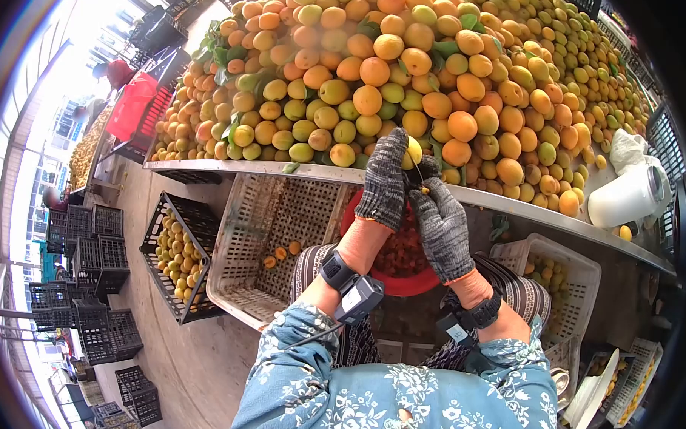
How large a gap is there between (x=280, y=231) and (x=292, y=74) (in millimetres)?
624

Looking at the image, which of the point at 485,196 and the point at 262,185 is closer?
the point at 485,196

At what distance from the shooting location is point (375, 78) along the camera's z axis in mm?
332

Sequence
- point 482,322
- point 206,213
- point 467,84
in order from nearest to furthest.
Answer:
point 482,322, point 467,84, point 206,213

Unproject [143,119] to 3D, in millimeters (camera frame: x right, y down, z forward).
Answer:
(-746, -384, 579)

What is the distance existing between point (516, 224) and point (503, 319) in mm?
606

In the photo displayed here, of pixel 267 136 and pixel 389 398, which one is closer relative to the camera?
pixel 389 398

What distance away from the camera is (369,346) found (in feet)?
1.213

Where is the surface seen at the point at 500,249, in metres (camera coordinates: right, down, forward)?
(0.529, 0.105, 0.646)

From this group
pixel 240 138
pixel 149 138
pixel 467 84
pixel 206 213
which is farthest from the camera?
pixel 206 213

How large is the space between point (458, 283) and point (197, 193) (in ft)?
4.138

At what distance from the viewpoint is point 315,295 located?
291mm

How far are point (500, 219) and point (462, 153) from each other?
21.36 inches

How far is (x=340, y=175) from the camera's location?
397 millimetres

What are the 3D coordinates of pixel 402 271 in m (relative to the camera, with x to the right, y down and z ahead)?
(0.179, 0.169, 0.666)

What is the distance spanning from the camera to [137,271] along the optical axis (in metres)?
1.160

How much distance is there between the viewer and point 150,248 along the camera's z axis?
31.33 inches

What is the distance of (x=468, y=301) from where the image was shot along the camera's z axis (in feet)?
0.822

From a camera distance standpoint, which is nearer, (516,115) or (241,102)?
(516,115)

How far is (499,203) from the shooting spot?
0.319 meters

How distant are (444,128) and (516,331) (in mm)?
338

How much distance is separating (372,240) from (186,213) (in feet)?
2.831

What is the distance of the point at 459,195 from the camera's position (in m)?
0.342
